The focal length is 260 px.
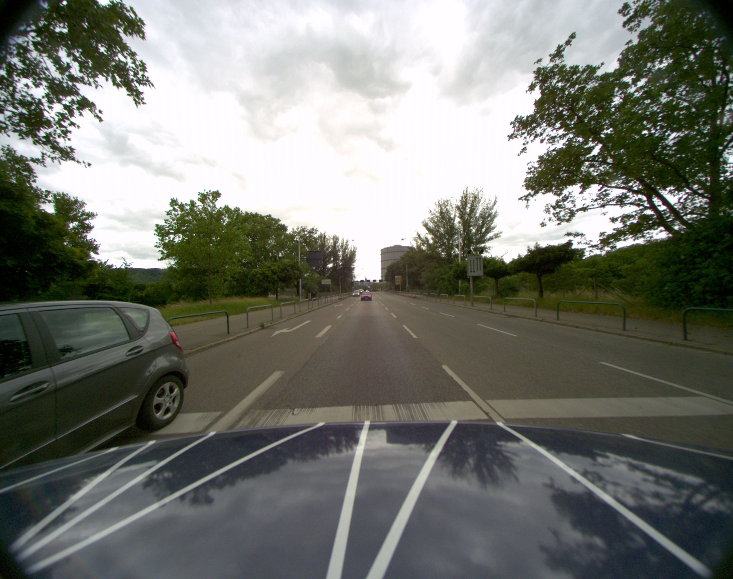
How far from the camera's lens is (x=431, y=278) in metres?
44.7

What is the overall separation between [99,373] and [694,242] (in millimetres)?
16183

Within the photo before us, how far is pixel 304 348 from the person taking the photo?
7.78 metres

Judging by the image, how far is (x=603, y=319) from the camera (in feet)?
40.5

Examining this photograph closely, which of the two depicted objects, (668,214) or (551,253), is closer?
(668,214)

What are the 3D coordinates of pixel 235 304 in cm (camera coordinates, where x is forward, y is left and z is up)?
(2186, 1120, -101)

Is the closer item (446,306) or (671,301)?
(671,301)

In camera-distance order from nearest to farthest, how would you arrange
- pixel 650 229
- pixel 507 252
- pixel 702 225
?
pixel 702 225
pixel 650 229
pixel 507 252

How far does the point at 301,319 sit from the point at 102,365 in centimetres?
1375

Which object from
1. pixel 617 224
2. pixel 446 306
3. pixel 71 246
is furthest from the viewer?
pixel 446 306

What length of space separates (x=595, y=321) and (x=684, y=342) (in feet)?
17.8

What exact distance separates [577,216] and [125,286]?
65187mm

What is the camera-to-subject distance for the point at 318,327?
40.0 feet

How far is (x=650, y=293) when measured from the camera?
11378 mm

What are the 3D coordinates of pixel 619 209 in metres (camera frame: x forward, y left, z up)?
(13.34, -13.05, 4.31)

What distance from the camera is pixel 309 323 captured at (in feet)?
45.8

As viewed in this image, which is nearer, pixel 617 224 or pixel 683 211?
pixel 683 211

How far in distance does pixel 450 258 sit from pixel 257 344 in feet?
135

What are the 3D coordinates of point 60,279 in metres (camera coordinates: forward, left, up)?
(7.66, 9.16, 0.40)

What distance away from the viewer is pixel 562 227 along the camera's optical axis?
16.8 metres

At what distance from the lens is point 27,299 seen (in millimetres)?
7646

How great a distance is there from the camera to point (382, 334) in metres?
10.4

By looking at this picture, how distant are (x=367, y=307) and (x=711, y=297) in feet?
63.0
